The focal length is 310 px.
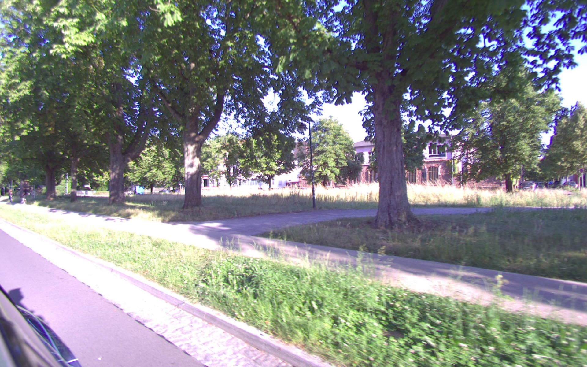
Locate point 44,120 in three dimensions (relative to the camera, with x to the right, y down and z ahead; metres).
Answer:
(-18.75, -4.64, 23.39)

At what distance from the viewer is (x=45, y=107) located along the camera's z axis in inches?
903

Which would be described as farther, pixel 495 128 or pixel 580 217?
pixel 495 128

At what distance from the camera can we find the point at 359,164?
4058 centimetres

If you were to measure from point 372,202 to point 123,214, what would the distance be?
1320 centimetres

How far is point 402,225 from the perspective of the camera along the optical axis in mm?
7537

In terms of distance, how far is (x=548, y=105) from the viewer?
23346mm

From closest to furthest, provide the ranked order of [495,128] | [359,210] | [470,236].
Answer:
[470,236]
[359,210]
[495,128]

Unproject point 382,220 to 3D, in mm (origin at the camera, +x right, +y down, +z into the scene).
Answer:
(2439, 971, 8000)

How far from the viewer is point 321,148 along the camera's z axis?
36.8 meters

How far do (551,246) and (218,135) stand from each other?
643 inches

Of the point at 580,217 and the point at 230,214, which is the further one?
the point at 230,214

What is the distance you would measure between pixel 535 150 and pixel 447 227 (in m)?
22.3

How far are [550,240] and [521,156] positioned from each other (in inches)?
961

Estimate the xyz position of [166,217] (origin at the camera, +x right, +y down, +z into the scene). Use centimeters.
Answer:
(-524, 144, 1301)

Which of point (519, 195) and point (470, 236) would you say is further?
point (519, 195)

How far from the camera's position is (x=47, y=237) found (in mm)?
9364

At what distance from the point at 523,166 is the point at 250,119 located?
2266cm

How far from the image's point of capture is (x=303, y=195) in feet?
70.8

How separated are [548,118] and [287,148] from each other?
2109 cm

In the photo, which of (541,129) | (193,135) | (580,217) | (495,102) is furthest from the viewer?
(541,129)

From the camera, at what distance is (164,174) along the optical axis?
62180mm

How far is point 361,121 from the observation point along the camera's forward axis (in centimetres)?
1222
